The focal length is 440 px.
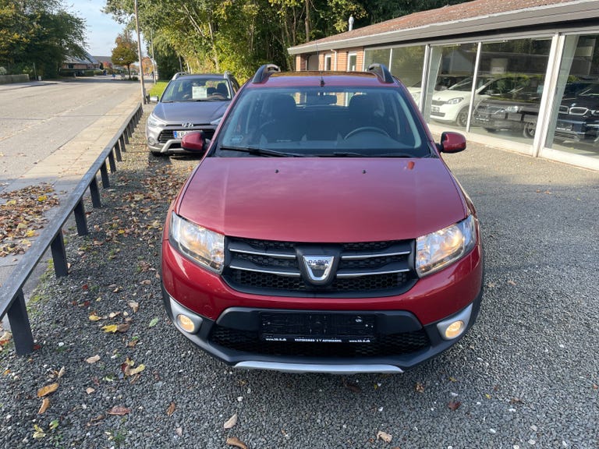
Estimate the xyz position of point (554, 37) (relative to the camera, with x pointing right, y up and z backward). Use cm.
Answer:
(526, 386, -897)

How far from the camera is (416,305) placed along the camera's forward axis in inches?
85.8

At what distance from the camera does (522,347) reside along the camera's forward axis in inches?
117

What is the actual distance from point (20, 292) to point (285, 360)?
1755mm

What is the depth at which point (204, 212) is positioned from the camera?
242cm

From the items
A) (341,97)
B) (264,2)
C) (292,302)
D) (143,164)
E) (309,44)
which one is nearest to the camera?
(292,302)

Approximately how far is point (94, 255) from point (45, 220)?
64.8 inches

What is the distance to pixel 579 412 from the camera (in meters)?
2.41

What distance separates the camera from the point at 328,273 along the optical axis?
2.15 meters

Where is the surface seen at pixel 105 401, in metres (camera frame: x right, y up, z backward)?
(-1.10, -1.01, -2.48)

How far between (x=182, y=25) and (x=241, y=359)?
33.9 m

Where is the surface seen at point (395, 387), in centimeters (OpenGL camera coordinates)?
(57, -98, -262)

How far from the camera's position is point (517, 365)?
279 cm

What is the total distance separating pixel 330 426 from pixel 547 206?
205 inches

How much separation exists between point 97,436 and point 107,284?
179cm

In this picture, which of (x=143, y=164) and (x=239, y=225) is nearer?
(x=239, y=225)

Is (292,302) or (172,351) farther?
(172,351)

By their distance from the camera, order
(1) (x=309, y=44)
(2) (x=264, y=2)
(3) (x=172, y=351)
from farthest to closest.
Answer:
(2) (x=264, y=2) > (1) (x=309, y=44) > (3) (x=172, y=351)

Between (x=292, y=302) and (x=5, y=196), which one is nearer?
(x=292, y=302)

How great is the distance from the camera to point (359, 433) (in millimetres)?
2289

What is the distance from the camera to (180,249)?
7.90 ft

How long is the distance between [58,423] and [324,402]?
144 cm

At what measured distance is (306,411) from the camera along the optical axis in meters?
2.44
